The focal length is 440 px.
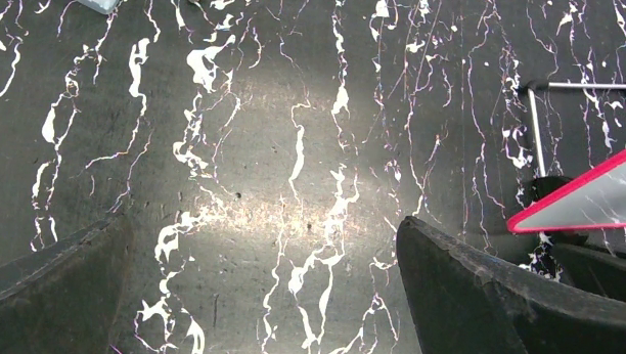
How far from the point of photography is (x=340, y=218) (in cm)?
37.8

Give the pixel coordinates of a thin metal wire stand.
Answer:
(581, 120)

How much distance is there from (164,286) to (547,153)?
0.39 meters

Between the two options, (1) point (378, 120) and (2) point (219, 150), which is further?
(1) point (378, 120)

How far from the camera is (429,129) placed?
42.4 centimetres

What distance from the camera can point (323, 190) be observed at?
1.241 feet

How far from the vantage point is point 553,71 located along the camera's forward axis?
490 millimetres

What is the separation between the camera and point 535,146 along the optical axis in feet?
1.51

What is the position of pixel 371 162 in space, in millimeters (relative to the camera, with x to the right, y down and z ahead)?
(51, -13, 398)

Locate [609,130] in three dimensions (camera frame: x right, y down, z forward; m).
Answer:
(0.313, -0.050, 0.496)

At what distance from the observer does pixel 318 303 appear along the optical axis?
1.174 feet

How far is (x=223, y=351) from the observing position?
1.074 feet

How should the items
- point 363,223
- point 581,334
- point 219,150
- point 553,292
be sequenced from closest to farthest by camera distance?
point 581,334, point 553,292, point 219,150, point 363,223

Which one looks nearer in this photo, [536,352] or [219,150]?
[536,352]

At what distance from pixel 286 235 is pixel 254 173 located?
0.06m

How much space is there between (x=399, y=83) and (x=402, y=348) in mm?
235

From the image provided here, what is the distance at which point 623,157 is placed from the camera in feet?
1.02

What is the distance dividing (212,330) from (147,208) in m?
0.10
